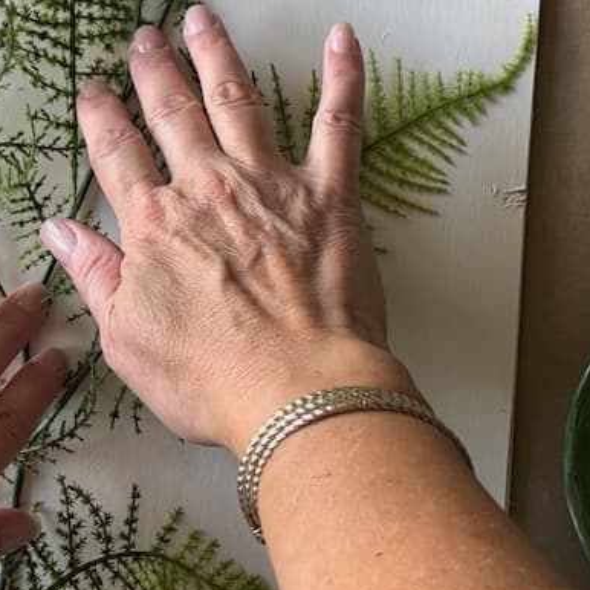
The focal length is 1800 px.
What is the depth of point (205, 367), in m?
0.607
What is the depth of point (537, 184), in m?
0.709
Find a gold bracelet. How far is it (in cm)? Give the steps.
Position in the image: (320, 413)
Opposite edges: (237, 471), (424, 401)
Apparent size = √((424 − 237)² + (471 − 401)²) = 200 px
Physical size ≈ 6.3 cm
Distance from the camera = focal length × physical size / apparent size = 1800 × 6.3 / 200 = 56.7 cm
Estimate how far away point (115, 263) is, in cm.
64.8
